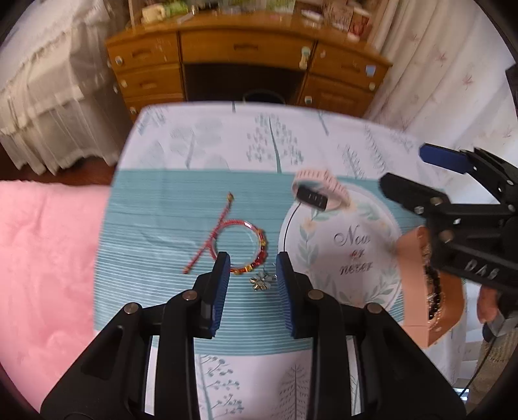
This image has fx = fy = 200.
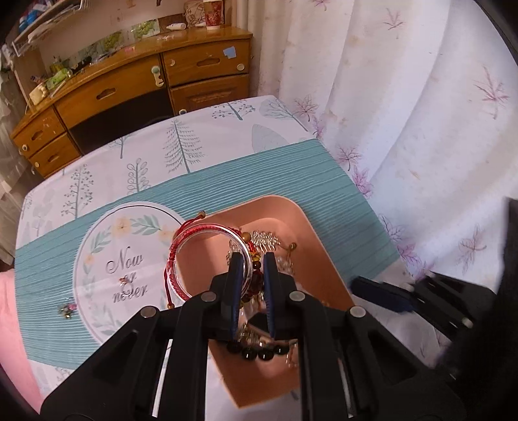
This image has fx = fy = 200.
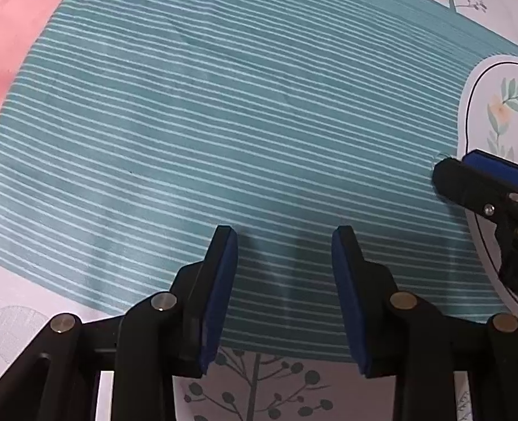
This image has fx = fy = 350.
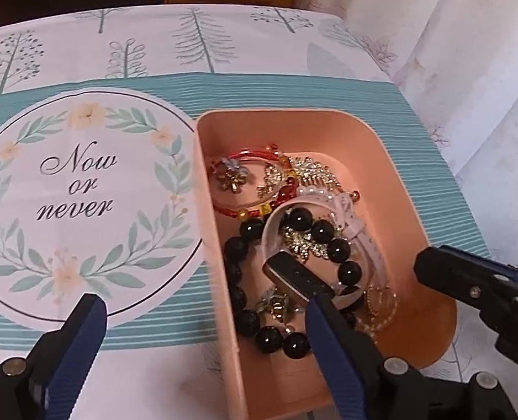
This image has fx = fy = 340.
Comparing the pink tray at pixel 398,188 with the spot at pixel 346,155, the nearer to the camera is the pink tray at pixel 398,188.
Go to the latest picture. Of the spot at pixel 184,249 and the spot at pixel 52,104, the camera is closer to the spot at pixel 184,249.
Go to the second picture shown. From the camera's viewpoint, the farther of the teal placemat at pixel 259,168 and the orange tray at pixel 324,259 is the teal placemat.
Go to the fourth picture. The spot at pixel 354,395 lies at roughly 7.6 centimetres from the camera.
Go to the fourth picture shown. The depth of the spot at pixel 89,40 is 29.4 centimetres.
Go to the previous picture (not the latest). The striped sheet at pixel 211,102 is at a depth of 14.7 centimetres.
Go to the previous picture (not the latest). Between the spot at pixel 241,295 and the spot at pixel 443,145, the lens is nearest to the spot at pixel 241,295.
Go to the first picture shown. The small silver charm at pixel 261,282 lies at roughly 20.6 centimetres from the camera.
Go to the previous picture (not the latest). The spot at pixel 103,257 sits 12.7 centimetres from the camera.
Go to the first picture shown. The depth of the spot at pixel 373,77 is 59.7 centimetres.
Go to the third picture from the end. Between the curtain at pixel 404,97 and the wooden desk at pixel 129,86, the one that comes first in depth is the curtain.
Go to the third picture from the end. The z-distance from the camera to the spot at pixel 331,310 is 7.0 centimetres.
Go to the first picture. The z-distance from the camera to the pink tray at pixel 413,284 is 18.9 centimetres.
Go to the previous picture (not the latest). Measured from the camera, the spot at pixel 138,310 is 7.9 centimetres away.
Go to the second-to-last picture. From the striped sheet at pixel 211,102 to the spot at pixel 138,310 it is 9.9 centimetres.
